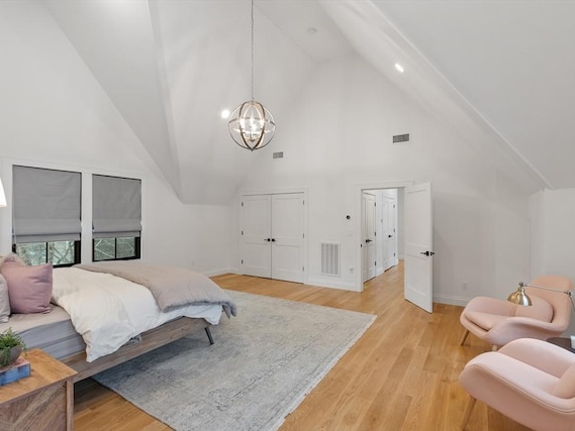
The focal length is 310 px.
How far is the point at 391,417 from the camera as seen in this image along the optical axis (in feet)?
7.26

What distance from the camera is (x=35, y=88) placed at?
4.14 m

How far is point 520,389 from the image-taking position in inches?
66.6

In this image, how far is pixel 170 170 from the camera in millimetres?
5648

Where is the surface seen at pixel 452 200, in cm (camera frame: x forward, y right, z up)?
(482, 257, 24)

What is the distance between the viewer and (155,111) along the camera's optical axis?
4.59m

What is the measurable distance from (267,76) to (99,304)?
448 centimetres

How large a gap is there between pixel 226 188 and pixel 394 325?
14.9 ft

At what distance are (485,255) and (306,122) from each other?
3.90 metres

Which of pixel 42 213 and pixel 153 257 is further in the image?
pixel 153 257

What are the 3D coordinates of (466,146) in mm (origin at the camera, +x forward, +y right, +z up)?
(4664, 2701, 1037)

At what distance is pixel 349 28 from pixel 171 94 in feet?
8.33

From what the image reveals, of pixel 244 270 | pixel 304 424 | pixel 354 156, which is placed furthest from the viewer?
pixel 244 270

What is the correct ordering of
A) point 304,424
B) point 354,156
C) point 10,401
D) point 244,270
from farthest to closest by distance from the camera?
point 244,270 → point 354,156 → point 304,424 → point 10,401

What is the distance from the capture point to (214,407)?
229 centimetres

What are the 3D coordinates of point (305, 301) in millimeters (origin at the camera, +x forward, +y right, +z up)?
(5027, 296, -1398)

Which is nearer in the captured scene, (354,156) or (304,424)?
(304,424)

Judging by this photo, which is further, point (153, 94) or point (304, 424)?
point (153, 94)

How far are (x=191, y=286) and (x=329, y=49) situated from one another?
4.73 meters

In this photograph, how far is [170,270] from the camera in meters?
3.41

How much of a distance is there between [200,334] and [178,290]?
0.97 m

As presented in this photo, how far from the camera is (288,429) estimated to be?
2092 millimetres

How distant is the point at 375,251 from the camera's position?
22.8 feet
